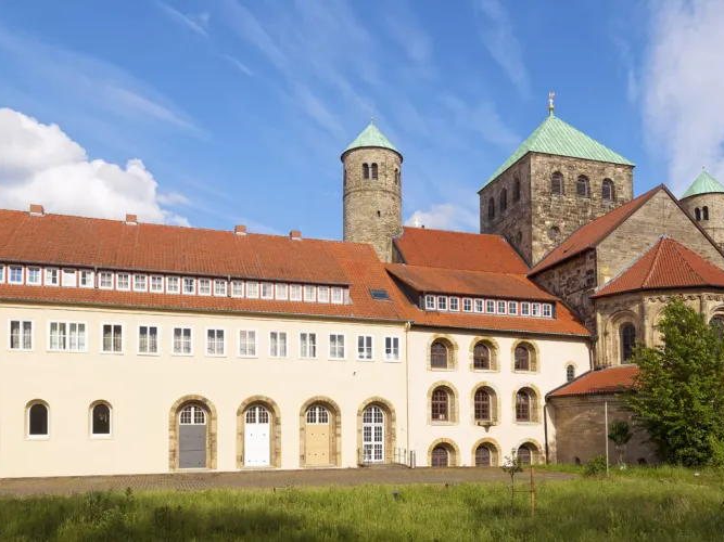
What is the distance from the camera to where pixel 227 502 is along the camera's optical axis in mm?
22747

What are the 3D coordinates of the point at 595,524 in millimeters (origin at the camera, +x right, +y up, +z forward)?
(5052, -5486, 18351)

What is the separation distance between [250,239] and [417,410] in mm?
12563

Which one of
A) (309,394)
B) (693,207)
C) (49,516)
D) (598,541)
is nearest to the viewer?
(598,541)

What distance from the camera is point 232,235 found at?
45109 millimetres

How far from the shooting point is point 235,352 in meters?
39.3

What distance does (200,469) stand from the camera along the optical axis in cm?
3790

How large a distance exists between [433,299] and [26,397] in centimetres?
1992

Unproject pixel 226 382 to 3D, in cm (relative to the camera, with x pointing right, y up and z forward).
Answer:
(-613, -504, 3890)

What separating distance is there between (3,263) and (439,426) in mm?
21362

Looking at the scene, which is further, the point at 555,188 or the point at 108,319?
the point at 555,188

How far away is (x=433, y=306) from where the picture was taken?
44.3m

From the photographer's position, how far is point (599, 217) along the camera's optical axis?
55.6 metres

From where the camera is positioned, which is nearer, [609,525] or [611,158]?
[609,525]

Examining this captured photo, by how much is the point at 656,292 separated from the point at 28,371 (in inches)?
1174

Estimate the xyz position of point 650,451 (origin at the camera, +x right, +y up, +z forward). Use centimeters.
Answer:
(1300, -813, 3808)

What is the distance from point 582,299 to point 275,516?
31.1m

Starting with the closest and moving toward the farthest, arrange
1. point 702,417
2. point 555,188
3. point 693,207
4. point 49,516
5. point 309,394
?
point 49,516 < point 702,417 < point 309,394 < point 555,188 < point 693,207

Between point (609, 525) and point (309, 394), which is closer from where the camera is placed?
point (609, 525)

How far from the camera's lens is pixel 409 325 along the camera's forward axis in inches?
1660

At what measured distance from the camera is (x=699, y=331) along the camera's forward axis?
34893 millimetres

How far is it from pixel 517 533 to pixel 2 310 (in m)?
26.3

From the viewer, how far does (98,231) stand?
4167cm
